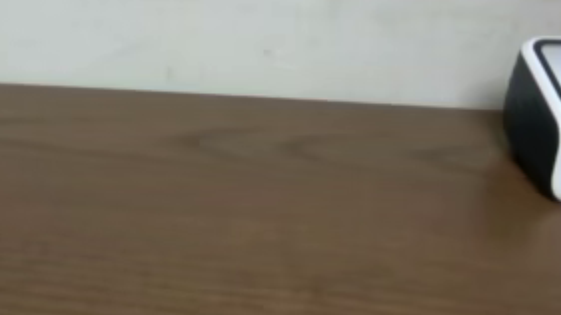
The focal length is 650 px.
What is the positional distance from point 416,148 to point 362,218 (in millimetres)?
126

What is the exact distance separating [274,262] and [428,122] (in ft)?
0.857

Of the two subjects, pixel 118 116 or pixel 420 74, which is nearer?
pixel 118 116

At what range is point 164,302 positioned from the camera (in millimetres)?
357

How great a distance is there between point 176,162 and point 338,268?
16.4cm

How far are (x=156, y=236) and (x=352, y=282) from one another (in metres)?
0.126

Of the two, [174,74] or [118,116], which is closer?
[118,116]

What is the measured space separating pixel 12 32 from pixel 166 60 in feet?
0.474

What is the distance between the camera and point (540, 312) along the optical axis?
0.383 meters

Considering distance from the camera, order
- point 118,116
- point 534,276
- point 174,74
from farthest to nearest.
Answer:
point 174,74 > point 118,116 > point 534,276

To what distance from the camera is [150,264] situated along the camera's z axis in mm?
384

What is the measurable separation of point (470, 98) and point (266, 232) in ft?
0.971

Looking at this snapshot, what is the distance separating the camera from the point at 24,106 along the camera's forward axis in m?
0.562

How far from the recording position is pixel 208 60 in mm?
601

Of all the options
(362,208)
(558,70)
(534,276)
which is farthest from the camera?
(558,70)

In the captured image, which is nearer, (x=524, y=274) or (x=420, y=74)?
(x=524, y=274)

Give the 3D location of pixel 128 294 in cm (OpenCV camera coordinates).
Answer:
(-8.7, 7.8, 35.8)

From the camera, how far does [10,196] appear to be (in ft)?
1.422

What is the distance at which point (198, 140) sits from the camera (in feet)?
1.750

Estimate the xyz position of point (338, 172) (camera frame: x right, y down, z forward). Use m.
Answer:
(0.043, 0.012, 0.506)

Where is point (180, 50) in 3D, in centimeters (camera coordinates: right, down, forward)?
(-9.3, -9.7, 59.6)

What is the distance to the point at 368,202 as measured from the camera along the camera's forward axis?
1.547 feet

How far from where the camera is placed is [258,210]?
0.447 meters
